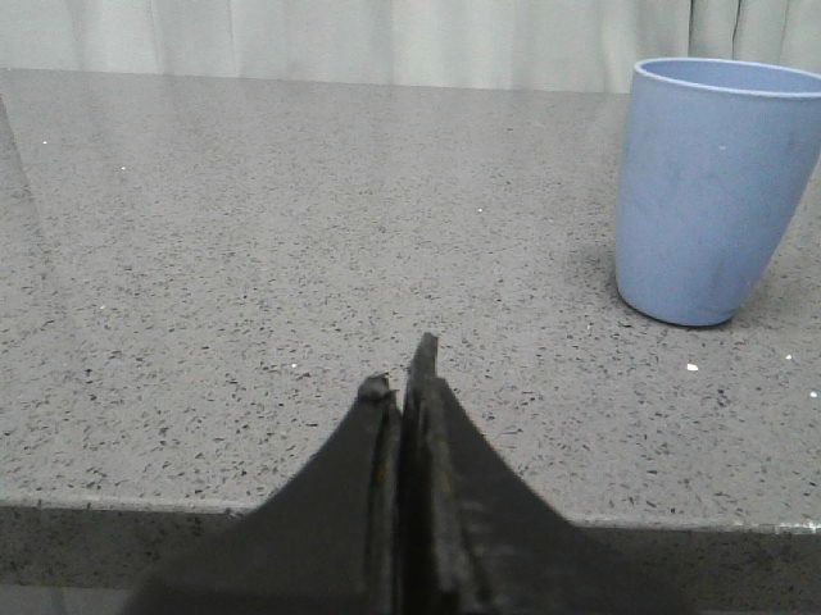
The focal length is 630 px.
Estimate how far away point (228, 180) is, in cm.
43.5
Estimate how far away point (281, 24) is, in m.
0.71
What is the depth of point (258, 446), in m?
0.21
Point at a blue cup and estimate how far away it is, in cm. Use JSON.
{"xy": [722, 140], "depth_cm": 23.3}
